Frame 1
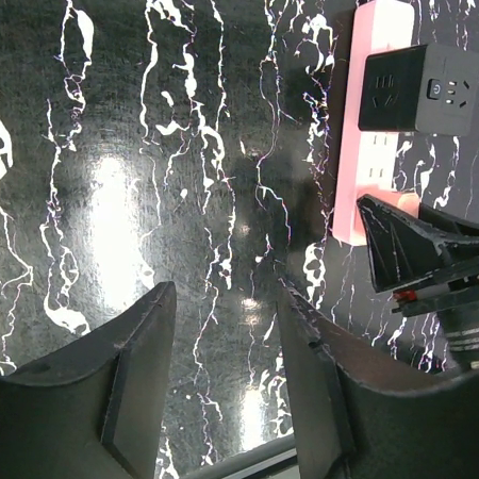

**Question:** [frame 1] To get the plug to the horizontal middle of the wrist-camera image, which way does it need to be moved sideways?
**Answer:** Left.

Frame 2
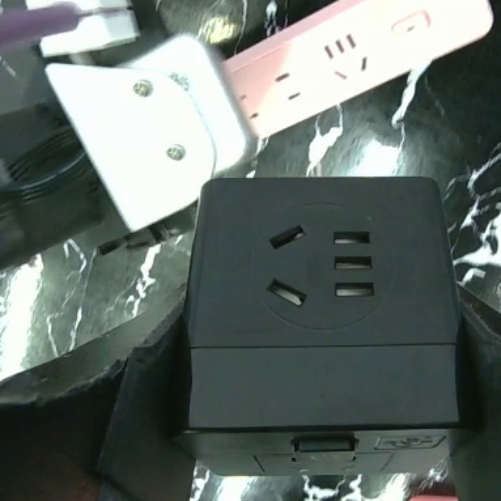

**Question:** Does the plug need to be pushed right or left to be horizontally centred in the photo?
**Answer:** Left.

